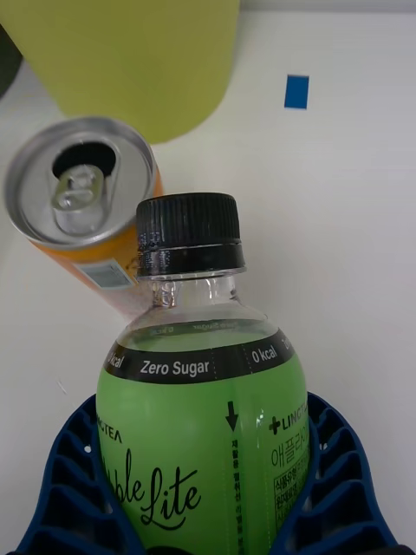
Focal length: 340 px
The 3D distance between the point at (62, 355) and the point at (216, 489) comes to 170 millimetres.
The z-distance from the camera to the point at (112, 206) is 105 millimetres.
As far as I can tell, the point at (236, 67) is 293 millimetres from the camera.
Of the point at (139, 434) and the point at (219, 32), the shallower in depth is the point at (139, 434).
Seen from the camera, the point at (216, 489) lies at a depth of 81 millimetres.
The direct distance between the point at (219, 32) and the point at (112, 206) works out to 201 millimetres.
The point at (372, 228) sits 239 millimetres from the camera.
